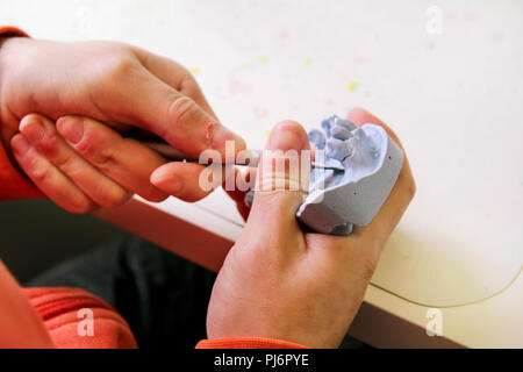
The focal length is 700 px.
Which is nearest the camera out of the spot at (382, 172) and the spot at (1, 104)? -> The spot at (382, 172) is nearer.
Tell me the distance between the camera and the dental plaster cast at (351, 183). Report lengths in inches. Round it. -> The depth is 13 inches.
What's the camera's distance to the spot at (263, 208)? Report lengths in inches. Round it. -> Close to 13 inches.
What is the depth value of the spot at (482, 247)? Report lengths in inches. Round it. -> The camera is 14 inches from the spot at (482, 247).
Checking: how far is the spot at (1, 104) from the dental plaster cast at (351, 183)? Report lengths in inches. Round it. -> 8 inches
